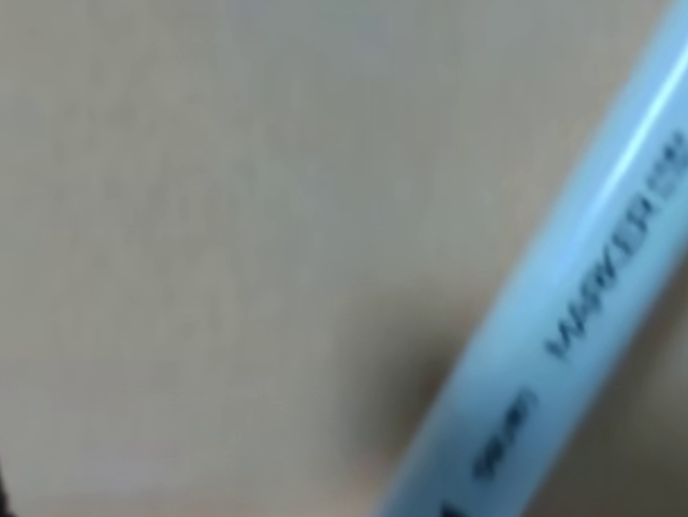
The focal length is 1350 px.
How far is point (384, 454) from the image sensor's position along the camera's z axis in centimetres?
17.7

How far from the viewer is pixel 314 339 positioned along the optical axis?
17.5 cm

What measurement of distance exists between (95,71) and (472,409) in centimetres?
6.1

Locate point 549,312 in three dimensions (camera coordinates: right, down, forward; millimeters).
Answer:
(23, 6, 154)

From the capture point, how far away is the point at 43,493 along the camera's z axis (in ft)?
0.61

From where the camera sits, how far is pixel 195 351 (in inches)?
6.99

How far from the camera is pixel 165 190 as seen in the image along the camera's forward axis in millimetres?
172

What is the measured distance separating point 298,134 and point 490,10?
0.092 ft

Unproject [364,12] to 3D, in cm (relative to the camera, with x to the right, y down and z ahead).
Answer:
(0.2, -2.9, 16.1)

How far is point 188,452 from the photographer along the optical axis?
18.2 cm

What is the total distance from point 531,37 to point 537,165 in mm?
16

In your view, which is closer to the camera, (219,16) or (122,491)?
(219,16)

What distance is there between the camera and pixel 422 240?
0.553 ft

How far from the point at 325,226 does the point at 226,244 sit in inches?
0.50

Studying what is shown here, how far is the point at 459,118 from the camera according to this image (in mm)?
164

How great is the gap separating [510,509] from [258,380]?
0.04 m

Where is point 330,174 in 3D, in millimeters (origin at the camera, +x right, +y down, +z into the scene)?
(-2, -10, 168)

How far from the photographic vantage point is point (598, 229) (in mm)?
150

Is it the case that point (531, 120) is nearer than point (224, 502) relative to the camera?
Yes

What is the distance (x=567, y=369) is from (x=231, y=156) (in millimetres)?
49
